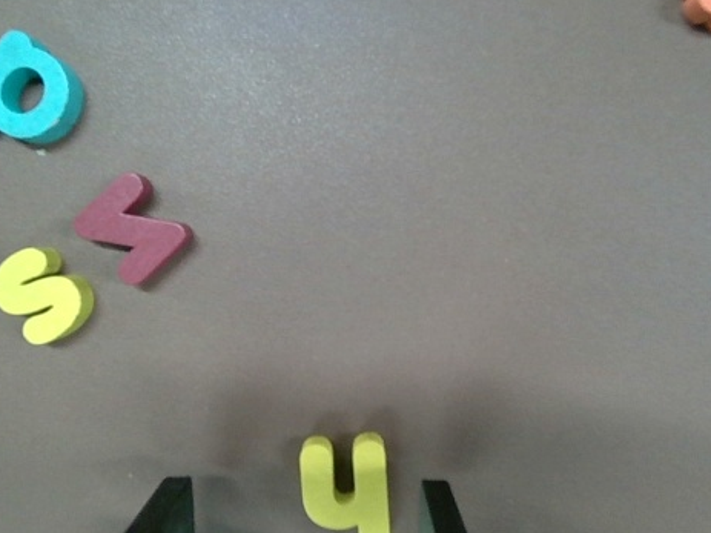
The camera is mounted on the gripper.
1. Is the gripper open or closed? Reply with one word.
Open
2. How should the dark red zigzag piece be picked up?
Line the fingers up on opposite sides of its middle stroke and close gently, keeping clear of the yellow S-shaped piece nearby.
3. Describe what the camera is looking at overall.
Several colourful letter-shaped pieces lie on a plain grey surface, mostly towards the left and bottom of the view. Two dark gripper fingertips show at the bottom edge, and a bit of an orange piece peeks in at the top right corner.
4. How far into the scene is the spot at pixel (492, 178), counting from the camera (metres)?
around 0.164 m
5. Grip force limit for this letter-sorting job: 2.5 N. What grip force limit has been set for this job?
The grip force limit is 2.5 N.
